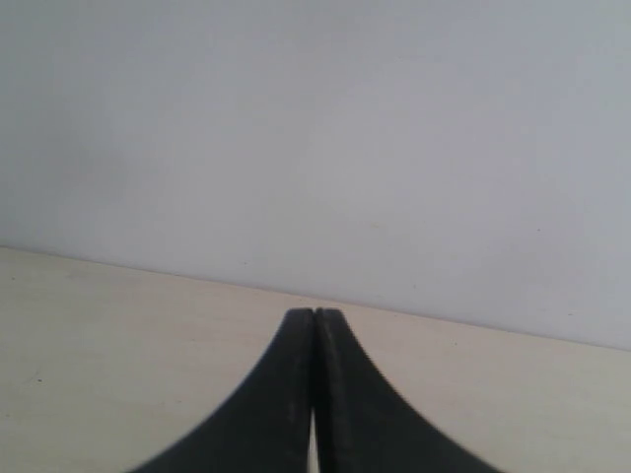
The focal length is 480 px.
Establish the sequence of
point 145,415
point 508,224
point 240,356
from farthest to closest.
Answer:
point 508,224 → point 240,356 → point 145,415

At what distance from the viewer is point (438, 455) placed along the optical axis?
6.2cm

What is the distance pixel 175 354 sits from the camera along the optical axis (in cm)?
51.6

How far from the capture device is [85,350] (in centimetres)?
49.3

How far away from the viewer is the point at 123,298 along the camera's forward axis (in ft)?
1.991

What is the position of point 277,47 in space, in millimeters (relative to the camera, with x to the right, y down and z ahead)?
(-45, -206, 600)

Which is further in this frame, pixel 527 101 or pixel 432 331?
pixel 432 331

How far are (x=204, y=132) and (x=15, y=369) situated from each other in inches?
13.24

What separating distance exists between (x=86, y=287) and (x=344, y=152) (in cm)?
37.2

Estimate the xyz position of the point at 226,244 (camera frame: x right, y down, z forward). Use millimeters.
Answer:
(-124, 43, 689)

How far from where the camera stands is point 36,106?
619mm

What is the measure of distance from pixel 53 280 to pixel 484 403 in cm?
53.8

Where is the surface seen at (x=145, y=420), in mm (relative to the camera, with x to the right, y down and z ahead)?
(-144, 176, 420)

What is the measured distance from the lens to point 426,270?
27.89 inches

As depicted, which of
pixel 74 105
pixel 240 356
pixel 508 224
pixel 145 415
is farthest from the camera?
pixel 508 224

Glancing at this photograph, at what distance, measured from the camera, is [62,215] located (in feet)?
2.193

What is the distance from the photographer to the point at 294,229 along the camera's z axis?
68.2 cm

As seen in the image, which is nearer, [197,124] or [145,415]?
[145,415]

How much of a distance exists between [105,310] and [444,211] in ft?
1.488

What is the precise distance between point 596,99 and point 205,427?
27.60 inches

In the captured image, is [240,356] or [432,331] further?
[432,331]

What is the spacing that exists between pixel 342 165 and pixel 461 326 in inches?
12.05

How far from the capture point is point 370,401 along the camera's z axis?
7.6cm
